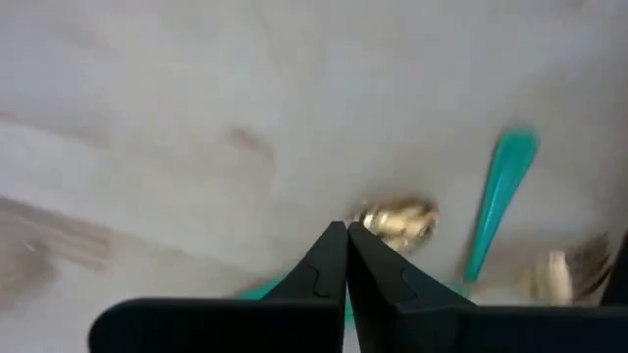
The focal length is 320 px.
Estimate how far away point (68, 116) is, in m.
0.187
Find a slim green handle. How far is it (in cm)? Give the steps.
Pixel: (517, 145)
Edge pixels: (464, 280), (524, 128)
Apparent size = √((524 − 464)² + (280 − 128)²) = 163 px
Real size ≈ 9.4 cm
Depth = focal length × real size / apparent size = 320 × 9.4 / 163 = 18.5 cm
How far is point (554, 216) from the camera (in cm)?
18.0
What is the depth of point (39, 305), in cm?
19.7
